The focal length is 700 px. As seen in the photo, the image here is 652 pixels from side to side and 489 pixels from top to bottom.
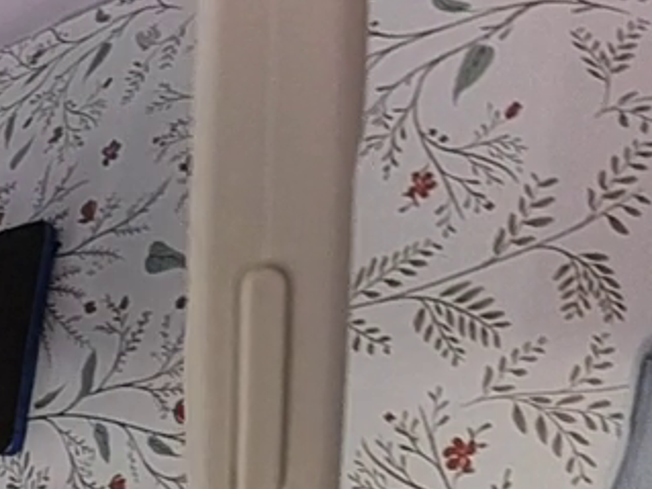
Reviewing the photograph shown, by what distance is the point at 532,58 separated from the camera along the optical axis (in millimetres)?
290

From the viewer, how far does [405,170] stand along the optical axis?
0.990ft

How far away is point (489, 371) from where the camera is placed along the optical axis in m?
0.251

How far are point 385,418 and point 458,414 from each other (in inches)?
1.18

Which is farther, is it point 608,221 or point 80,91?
point 80,91

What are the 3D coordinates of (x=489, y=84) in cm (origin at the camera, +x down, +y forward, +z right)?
(-7.0, 29.7, 7.2)

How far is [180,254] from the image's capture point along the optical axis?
35.1 cm

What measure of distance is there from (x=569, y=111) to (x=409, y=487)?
0.162 meters

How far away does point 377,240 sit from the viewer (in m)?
0.296

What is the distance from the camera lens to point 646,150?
0.818 feet

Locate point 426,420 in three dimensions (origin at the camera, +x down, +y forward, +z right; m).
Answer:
(0.066, 0.256, 0.038)

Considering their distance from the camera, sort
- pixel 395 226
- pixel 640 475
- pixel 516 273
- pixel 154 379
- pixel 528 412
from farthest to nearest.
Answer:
pixel 154 379 > pixel 395 226 > pixel 516 273 > pixel 528 412 > pixel 640 475

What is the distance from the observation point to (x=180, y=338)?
0.330 m

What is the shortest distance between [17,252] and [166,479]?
19.4 cm

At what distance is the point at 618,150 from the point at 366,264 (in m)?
0.114

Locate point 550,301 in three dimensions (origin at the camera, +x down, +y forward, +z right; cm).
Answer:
(2.0, 24.8, 8.3)

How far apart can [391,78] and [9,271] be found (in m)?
0.265

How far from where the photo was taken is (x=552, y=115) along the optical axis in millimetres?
275

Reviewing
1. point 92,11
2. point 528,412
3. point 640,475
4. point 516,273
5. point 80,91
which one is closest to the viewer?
point 640,475

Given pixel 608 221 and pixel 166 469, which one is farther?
pixel 166 469

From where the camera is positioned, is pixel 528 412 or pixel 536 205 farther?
pixel 536 205

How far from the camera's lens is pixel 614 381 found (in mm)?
226

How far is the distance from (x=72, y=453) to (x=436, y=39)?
27.9 centimetres
